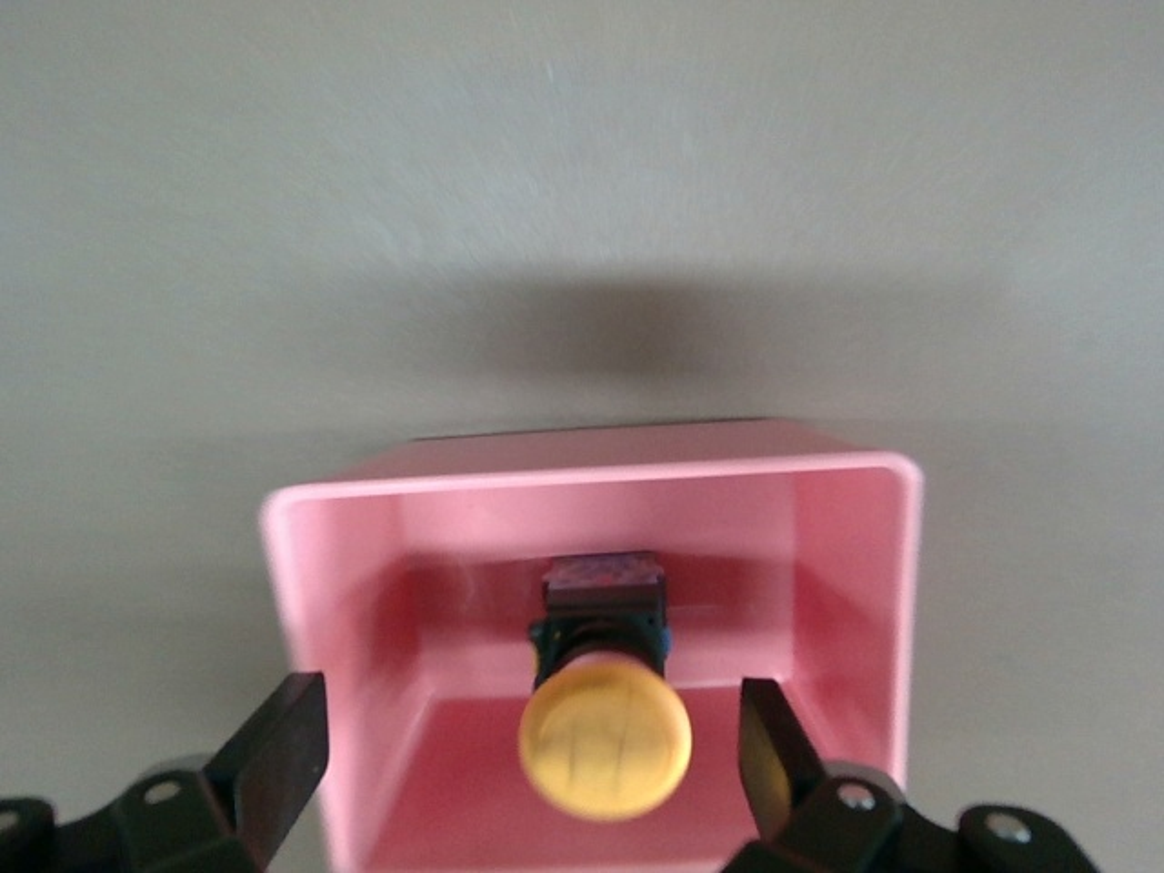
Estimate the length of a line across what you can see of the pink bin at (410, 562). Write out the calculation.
Physical size ≈ 15.0 cm
Opposite edges: (299, 668), (909, 635)
Size in pixels = √((909 - 299)² + (668 - 635)²) = 611 px
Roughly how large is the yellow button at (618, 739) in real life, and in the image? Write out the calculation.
Physical size ≈ 3.8 cm
Opposite edges: (519, 739), (690, 739)
Size in pixels = 690 - 519 = 171 px
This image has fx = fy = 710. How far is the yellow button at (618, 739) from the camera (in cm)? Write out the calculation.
Distance from the camera = focal length · physical size / size in pixels = 710 · 3.8 / 171 = 15.8 cm
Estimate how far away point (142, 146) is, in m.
0.211
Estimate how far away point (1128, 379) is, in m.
0.224
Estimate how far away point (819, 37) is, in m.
0.203
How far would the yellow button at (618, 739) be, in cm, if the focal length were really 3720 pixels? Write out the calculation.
Distance from the camera = focal length · physical size / size in pixels = 3720 · 3.8 / 171 = 82.7 cm
